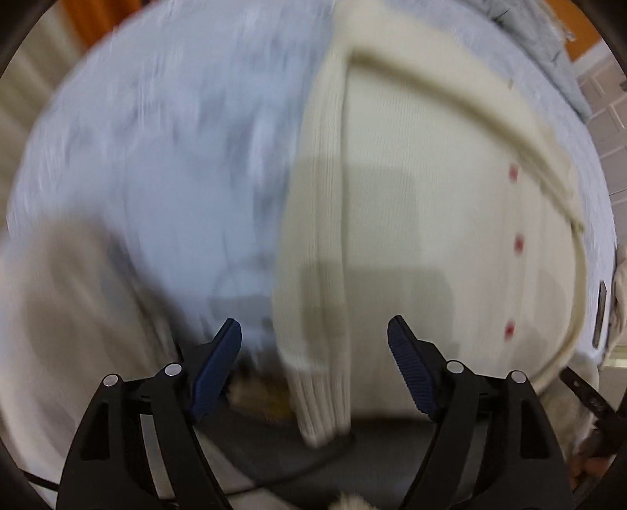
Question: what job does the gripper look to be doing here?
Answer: Probably folding or arranging clothing

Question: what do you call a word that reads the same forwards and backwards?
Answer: It's called a palindrome.

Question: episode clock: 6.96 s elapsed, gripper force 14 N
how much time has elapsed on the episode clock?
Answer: 6.96 s

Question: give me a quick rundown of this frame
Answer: A two-fingered black gripper with blue pads hovers near a cream knit garment with red buttons, spread on a pale blue bedcover.

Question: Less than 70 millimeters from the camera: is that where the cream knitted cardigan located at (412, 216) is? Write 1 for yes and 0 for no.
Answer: 0

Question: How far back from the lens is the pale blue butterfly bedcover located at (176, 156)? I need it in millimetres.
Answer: Roughly 148 millimeters.

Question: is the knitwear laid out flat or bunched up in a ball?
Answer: It's laid out mostly flat, with one sleeve stretched toward the gripper.

